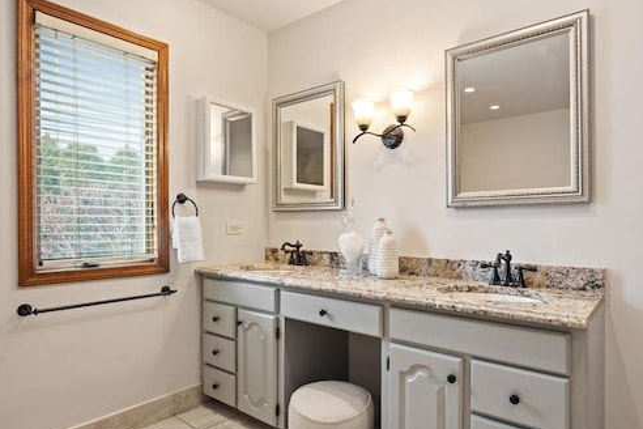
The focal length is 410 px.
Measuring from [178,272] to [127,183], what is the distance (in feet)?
1.99

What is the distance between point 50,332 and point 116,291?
0.36 metres

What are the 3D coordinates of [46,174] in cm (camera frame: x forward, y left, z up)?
(207, 135, 19)

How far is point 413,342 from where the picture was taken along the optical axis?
1.63m

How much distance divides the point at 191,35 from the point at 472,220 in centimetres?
209

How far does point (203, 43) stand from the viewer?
110 inches

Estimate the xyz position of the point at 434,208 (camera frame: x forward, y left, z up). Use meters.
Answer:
(2.25, -0.63, 0.03)

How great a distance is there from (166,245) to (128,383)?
0.81 m

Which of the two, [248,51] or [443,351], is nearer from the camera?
[443,351]

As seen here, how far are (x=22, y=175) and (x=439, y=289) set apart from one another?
2013 mm

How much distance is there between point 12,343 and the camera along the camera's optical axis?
1935 mm

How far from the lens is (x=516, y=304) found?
4.78 feet

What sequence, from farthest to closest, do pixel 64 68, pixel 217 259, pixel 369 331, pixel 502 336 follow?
pixel 217 259
pixel 64 68
pixel 369 331
pixel 502 336

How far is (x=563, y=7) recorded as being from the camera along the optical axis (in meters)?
1.89

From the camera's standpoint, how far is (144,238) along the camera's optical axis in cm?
244

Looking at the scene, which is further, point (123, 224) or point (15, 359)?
point (123, 224)

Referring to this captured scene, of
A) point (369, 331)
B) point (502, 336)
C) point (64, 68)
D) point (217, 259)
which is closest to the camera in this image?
point (502, 336)

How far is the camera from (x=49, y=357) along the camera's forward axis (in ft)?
6.69

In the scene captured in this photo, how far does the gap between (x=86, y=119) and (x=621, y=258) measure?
265cm

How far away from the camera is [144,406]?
7.76 feet

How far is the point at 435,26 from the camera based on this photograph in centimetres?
230

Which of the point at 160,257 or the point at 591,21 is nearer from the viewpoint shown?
the point at 591,21

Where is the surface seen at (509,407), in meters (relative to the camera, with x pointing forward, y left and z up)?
(1.37, -0.65, -0.67)
